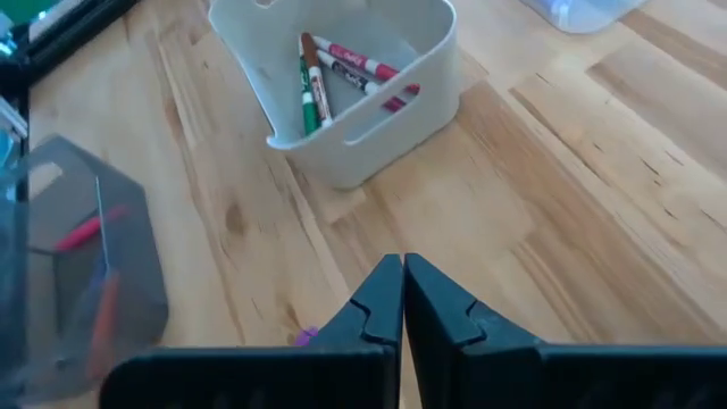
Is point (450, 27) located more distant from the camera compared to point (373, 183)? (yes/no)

No.

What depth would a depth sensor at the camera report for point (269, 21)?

Approximately 13.3 inches.

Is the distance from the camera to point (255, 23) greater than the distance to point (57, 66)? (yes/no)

No.

